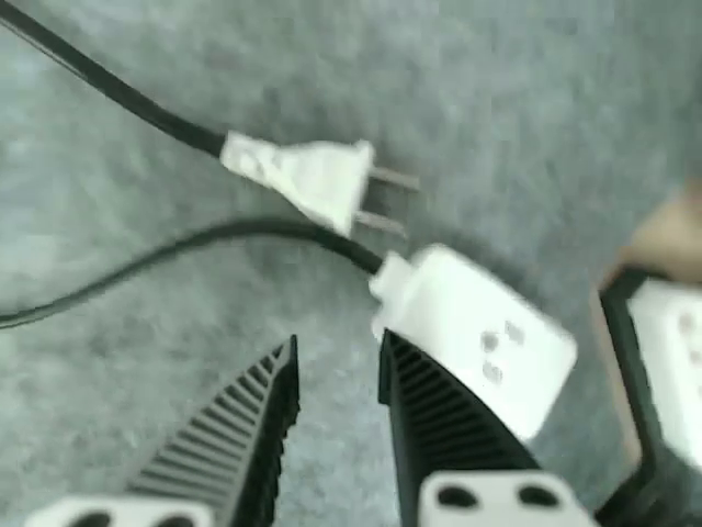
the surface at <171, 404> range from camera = 14.7 centimetres
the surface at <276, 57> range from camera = 12.9 centimetres
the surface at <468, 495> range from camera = 7.3 centimetres
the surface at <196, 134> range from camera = 13.1 centimetres
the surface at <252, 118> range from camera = 13.2 centimetres
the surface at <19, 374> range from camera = 14.3 centimetres
